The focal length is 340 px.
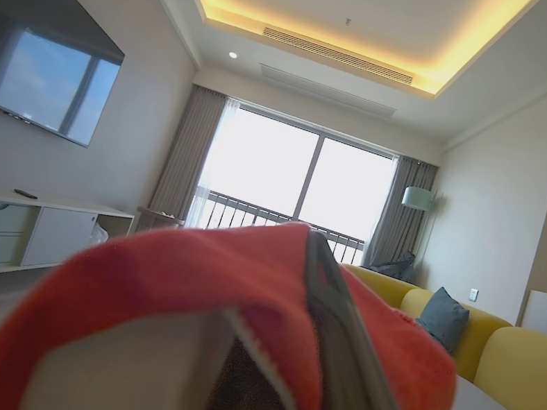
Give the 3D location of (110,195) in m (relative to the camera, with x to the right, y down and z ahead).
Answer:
(-1.354, -0.082, 2.988)

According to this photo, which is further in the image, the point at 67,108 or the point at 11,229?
the point at 67,108

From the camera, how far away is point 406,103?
10.474 feet

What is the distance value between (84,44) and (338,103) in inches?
97.63

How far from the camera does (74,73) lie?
2071 mm

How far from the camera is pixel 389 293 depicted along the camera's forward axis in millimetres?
2647

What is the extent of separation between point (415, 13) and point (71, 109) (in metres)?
2.369

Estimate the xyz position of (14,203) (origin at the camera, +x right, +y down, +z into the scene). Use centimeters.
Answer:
(-115.8, -0.7, 162.0)

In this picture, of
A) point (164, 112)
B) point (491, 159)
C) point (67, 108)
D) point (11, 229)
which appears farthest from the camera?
point (164, 112)

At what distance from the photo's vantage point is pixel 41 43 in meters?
1.787

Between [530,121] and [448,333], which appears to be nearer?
[448,333]

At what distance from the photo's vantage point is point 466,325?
162.8 centimetres

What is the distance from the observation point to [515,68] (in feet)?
7.219

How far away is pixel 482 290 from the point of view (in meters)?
2.200

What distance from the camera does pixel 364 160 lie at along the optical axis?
3912 mm

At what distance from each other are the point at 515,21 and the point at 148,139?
2.989 meters

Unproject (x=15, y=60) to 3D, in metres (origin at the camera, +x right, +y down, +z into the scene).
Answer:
(-1.235, -0.696, 1.682)

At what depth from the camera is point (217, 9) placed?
3.133 metres

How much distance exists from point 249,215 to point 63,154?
6.499 ft

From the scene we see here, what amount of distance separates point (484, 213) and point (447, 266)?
0.551 m

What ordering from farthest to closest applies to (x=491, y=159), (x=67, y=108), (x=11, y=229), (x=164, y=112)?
(x=164, y=112) → (x=491, y=159) → (x=67, y=108) → (x=11, y=229)

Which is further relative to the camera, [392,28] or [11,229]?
[392,28]

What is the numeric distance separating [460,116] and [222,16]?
2393mm
